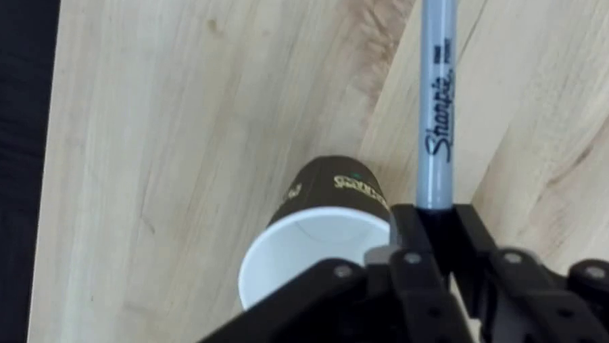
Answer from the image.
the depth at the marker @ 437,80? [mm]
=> Approximately 155 millimetres.
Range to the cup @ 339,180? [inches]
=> Approximately 11 inches.
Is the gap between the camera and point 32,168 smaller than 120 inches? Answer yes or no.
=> Yes.
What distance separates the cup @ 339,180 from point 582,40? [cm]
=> Approximately 17 centimetres.
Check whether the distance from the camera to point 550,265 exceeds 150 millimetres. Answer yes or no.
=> Yes.
